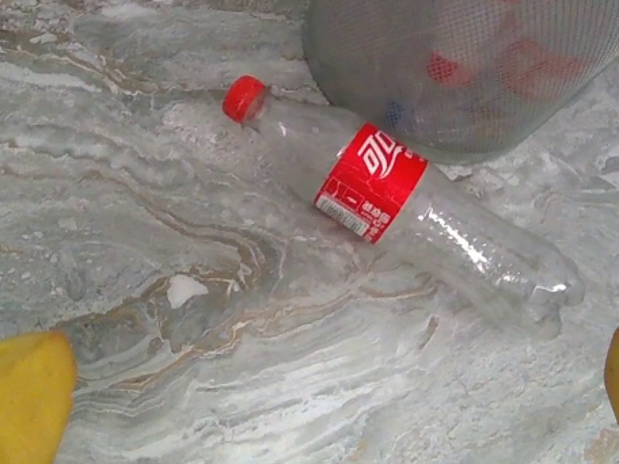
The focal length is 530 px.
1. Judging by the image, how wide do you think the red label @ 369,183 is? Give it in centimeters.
4.6 cm
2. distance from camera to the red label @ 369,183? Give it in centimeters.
30.5 cm
